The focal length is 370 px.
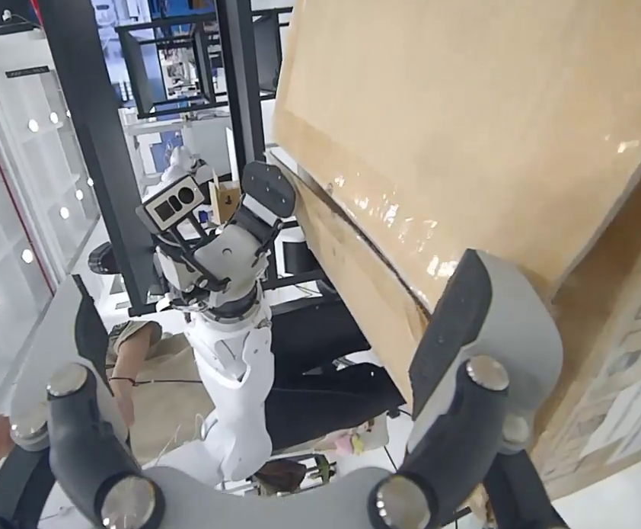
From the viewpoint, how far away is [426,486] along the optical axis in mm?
66

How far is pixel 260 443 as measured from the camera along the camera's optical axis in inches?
24.14

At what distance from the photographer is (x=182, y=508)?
6.2cm

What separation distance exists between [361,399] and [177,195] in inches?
30.36

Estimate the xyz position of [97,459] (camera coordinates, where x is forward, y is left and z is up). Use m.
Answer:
(0.062, 0.039, -0.035)

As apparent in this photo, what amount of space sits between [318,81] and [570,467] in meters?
0.264

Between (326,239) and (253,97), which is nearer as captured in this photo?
(326,239)

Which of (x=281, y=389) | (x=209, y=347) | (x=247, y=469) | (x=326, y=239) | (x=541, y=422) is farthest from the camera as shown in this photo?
(x=281, y=389)

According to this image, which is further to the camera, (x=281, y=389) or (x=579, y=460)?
(x=281, y=389)

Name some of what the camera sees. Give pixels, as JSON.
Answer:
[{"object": "box", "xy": [346, 247]}]

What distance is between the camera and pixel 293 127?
0.993 ft

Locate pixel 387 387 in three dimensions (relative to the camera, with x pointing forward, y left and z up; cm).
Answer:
(102.6, -17.1, -34.0)

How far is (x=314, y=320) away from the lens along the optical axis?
1034mm

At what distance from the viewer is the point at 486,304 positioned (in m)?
0.084

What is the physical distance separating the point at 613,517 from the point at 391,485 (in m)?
0.384

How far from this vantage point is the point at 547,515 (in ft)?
0.239

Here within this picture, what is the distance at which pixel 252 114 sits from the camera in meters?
0.701
